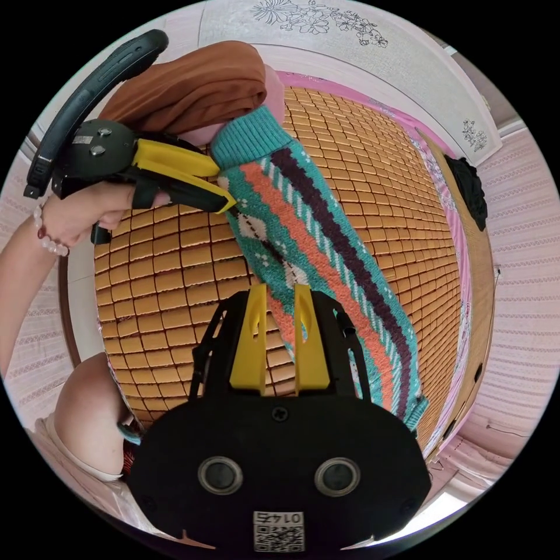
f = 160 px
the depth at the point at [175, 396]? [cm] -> Approximately 15.0 cm.
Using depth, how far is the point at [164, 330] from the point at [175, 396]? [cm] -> Around 8.6 cm.
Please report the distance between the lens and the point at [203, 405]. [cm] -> About 4.4 cm from the camera.
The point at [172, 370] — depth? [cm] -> It's roughly 15.4 cm from the lens.
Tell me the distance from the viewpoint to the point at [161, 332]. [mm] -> The depth is 156 mm.
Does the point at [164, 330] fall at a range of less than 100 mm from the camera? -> no
